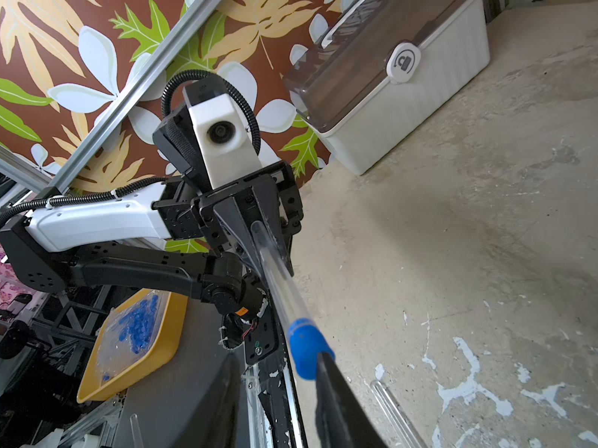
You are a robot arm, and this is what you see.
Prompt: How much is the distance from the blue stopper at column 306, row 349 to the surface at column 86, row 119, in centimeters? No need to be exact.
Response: 66 centimeters

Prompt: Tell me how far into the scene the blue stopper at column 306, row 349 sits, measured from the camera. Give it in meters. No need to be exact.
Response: 0.10 meters

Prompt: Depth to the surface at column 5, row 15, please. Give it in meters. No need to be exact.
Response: 0.39 meters

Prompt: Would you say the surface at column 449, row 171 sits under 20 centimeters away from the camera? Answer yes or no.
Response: no

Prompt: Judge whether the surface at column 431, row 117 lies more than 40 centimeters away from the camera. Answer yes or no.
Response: yes

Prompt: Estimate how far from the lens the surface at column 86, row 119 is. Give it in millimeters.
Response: 499 millimeters

